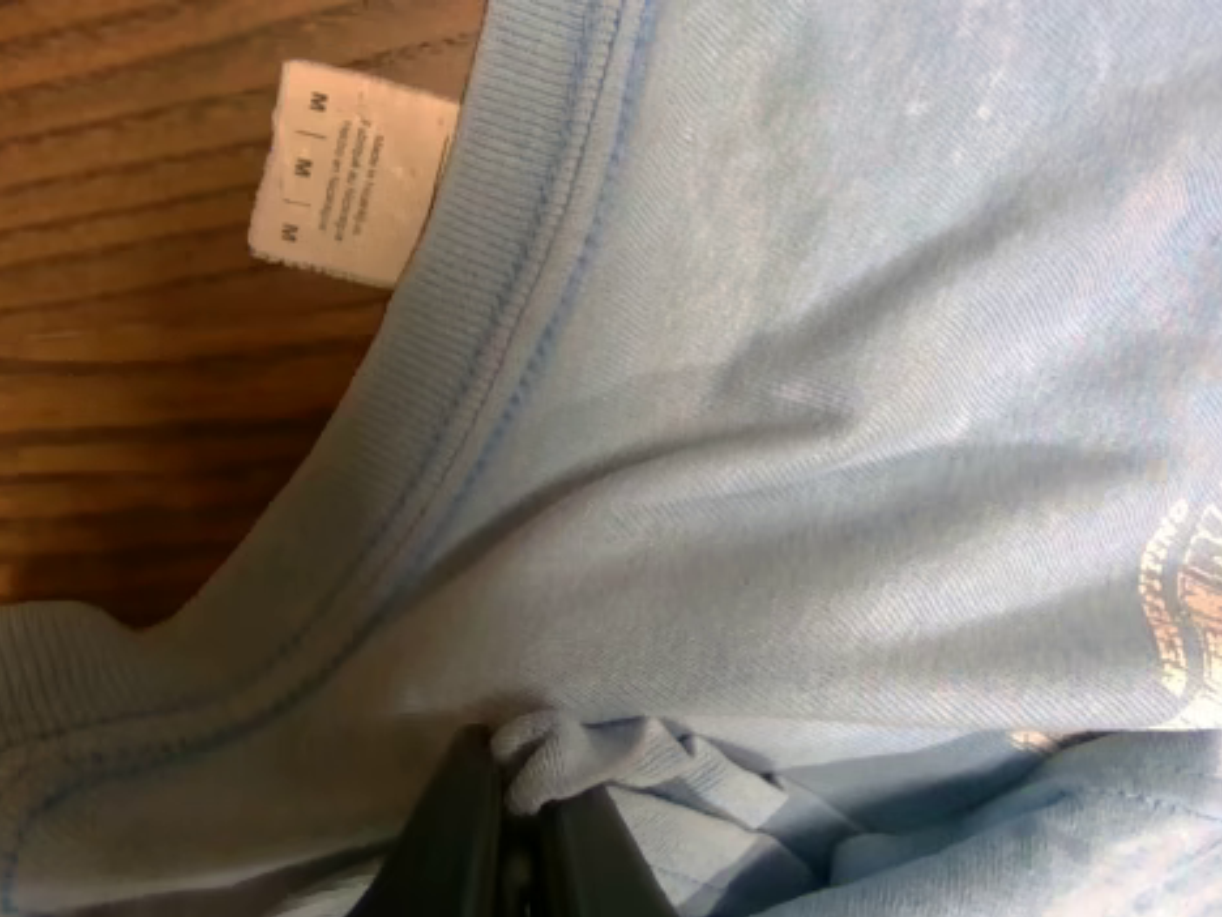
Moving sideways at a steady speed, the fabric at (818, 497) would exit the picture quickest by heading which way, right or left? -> right
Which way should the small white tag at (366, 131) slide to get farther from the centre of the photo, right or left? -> left
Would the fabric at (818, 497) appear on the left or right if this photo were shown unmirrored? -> right
